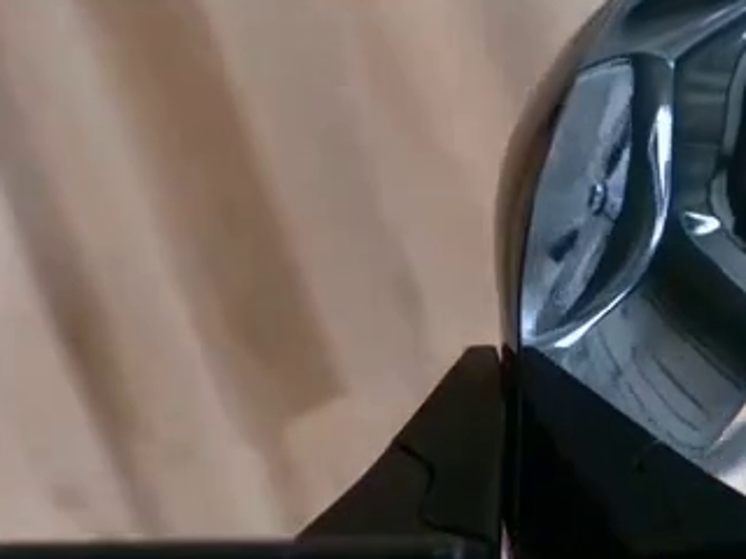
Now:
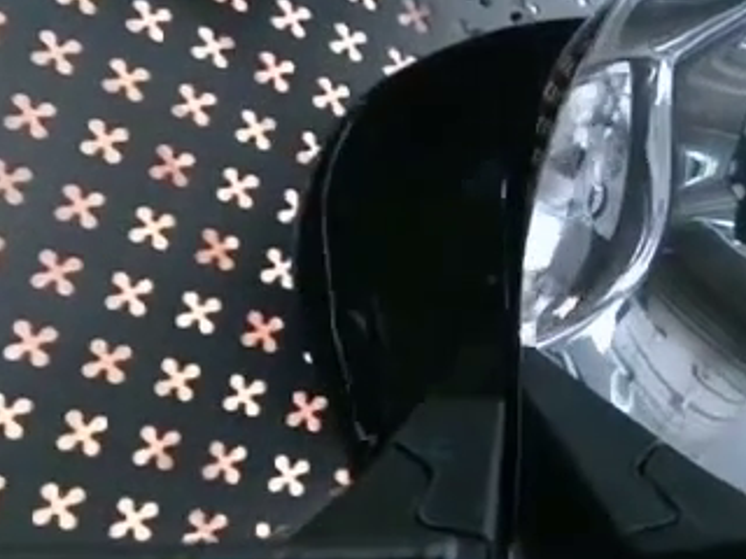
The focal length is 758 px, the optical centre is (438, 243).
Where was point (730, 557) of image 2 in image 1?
on the gripper
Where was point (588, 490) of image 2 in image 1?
on the gripper
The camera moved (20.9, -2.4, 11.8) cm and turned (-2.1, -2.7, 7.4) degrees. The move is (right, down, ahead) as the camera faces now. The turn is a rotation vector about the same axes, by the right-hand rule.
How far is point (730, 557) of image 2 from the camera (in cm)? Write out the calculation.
Match in image 1: it moves with the camera, so can't triangulate
Depth by eye ≈ 4.1 cm
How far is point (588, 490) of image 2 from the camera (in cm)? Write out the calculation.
Match in image 1: it moves with the camera, so can't triangulate
Depth by eye ≈ 6.5 cm
